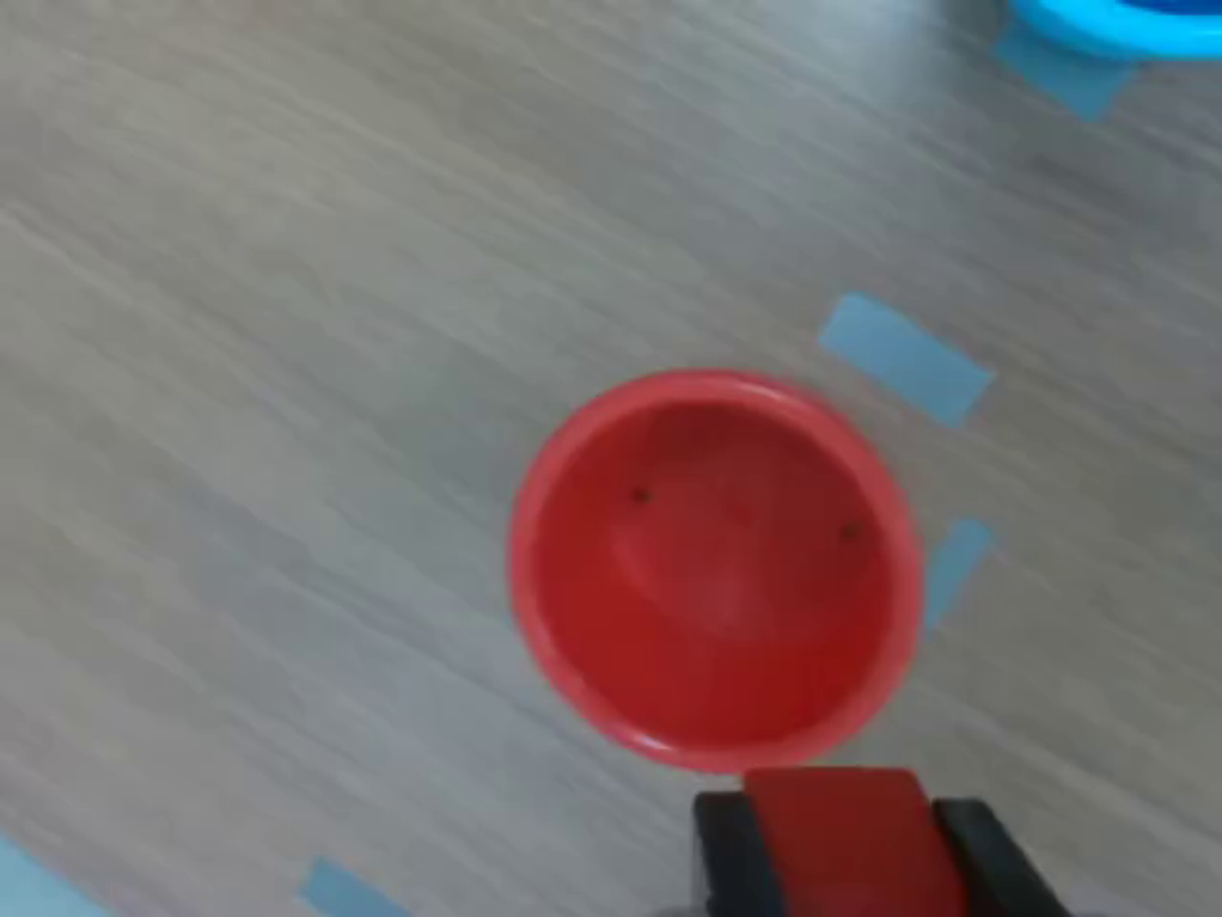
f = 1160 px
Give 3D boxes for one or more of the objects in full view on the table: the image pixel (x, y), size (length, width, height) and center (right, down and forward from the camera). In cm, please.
- red bowl: [715, 570]; [9.2, 9.1, 7.3]; [3.0, 2.0, 30.0] cm

